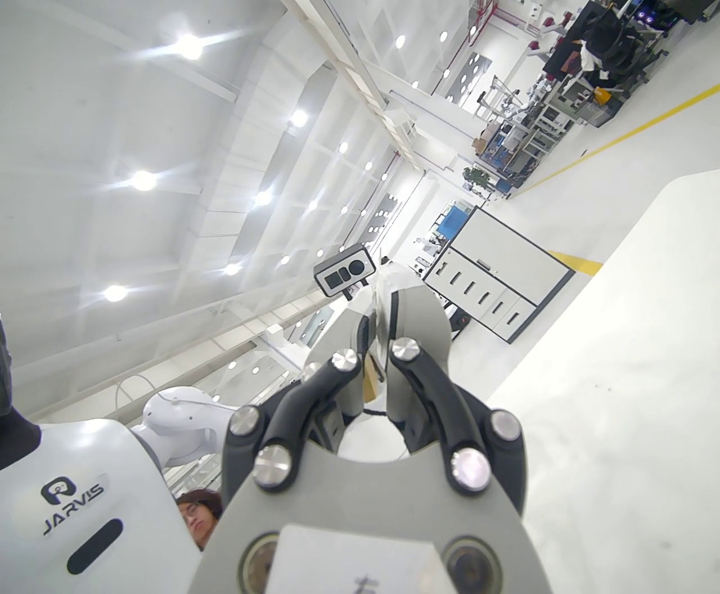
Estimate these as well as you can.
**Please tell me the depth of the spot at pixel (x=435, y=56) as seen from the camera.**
607.1 cm, roughly.

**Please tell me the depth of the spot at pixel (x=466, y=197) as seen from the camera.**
683.0 cm, roughly.

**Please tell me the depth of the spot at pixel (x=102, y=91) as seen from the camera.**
225.9 cm, roughly.

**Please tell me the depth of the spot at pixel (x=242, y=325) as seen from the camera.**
619.3 cm, roughly.

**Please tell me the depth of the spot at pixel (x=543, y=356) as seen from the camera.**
47.4 cm, roughly.

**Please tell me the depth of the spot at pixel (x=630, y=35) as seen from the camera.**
287.2 cm, roughly.

